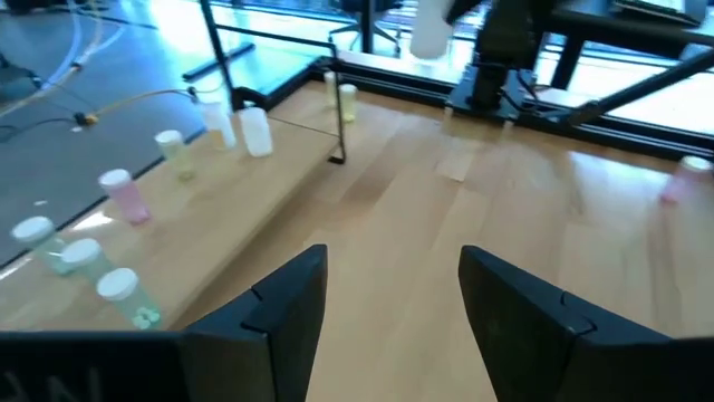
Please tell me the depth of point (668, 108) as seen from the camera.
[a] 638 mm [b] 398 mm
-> a
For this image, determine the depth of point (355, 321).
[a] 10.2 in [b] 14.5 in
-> b
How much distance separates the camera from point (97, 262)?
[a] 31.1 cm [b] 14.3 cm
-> a
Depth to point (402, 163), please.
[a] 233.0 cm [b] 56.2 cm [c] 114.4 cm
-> b
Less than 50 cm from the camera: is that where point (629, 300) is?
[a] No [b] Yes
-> b
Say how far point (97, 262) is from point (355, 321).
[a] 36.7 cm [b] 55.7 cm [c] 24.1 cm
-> c
